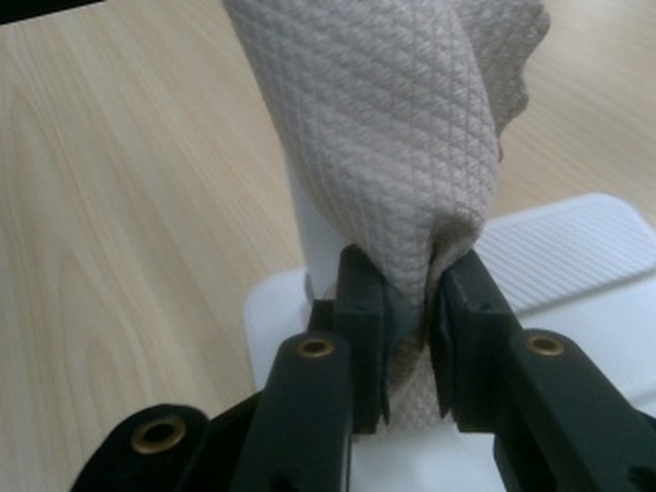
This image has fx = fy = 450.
Prompt: Find out if the beige cloth seen at column 392, row 134 is farther than 6.2 cm from the camera
Response: Yes

Prompt: I want to know how far the spot at pixel column 140, row 398 is from the camera. Tell me briefly.
Response: The spot at pixel column 140, row 398 sits 16.3 cm from the camera.

Prompt: From this vantage point, how far off is the spot at pixel column 380, row 37? Tell me briefly.
Response: Measured from the camera, the spot at pixel column 380, row 37 is 7.3 cm away.

